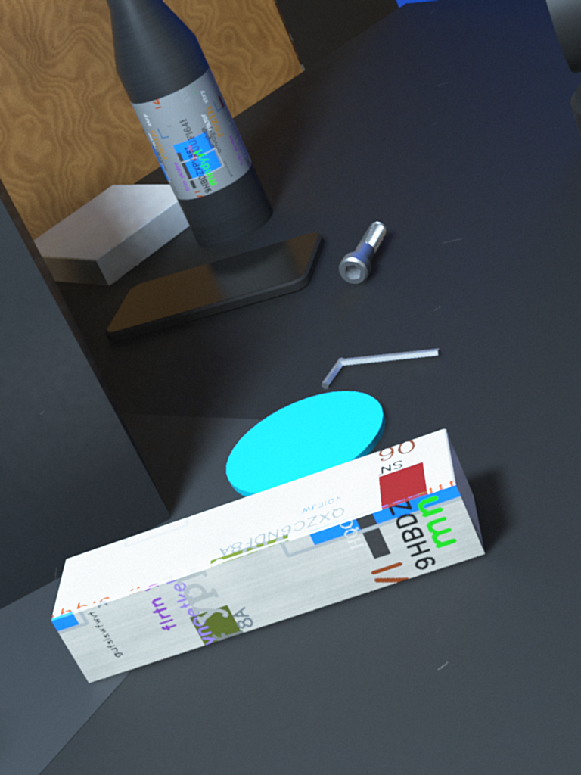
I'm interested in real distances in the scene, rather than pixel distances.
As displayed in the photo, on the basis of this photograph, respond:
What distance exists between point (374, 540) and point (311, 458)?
0.125 meters

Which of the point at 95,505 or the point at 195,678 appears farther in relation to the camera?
the point at 95,505

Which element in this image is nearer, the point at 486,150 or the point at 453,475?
the point at 453,475

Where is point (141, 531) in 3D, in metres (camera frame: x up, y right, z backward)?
(-0.072, -0.075, -0.725)

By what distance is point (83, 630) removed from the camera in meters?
0.618

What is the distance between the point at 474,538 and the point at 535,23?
69.4cm

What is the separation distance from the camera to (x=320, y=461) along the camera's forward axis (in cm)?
70.8

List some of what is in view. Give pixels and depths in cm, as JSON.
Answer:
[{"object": "box", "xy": [112, 234], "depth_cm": 107.2}, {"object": "phone", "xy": [217, 287], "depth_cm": 94.1}]

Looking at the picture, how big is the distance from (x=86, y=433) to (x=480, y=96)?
1.676ft

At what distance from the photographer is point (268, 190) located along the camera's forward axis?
1.089 meters

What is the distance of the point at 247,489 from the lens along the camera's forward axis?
71.3 centimetres

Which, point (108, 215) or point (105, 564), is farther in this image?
point (108, 215)

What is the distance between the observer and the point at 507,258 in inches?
32.60

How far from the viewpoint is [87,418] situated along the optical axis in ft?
2.281

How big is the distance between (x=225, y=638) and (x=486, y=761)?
0.156 meters

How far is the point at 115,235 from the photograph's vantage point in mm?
1067

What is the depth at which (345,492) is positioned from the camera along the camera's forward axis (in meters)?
0.608

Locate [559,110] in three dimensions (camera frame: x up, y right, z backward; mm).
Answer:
(191, 185, -992)
